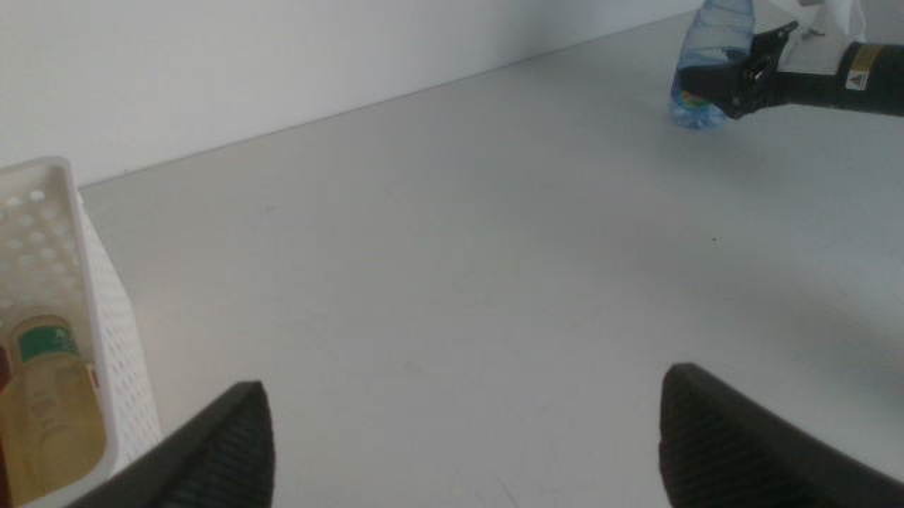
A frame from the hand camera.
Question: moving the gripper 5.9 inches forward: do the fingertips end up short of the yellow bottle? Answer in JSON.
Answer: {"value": true}

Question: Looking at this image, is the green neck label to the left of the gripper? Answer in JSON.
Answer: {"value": true}

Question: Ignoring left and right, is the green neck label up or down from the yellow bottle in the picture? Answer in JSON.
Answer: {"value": "up"}

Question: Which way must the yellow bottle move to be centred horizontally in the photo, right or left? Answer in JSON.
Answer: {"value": "right"}

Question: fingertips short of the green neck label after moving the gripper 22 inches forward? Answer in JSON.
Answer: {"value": false}

